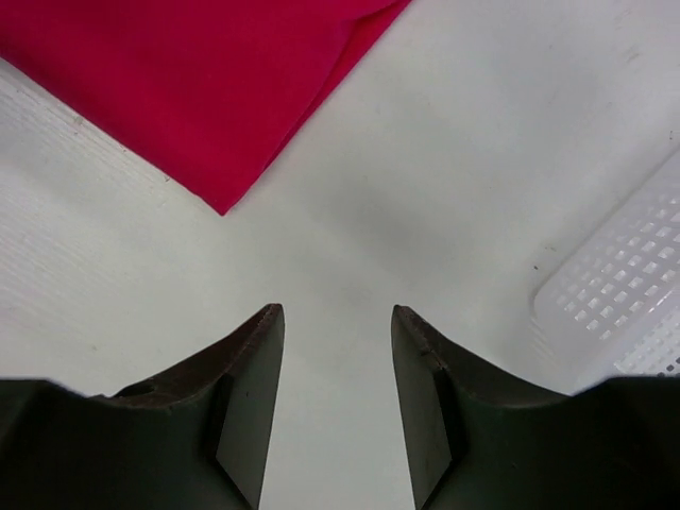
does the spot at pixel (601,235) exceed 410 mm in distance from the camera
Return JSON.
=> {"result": false}
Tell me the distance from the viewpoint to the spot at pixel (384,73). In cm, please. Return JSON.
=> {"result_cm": 23.2}
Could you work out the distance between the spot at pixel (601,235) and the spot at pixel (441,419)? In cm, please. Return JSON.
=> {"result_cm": 25.6}
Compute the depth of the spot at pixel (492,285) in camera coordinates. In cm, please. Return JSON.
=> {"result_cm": 29.7}
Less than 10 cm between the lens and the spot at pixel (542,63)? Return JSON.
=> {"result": false}
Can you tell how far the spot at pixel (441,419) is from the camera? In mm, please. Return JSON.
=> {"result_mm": 76}
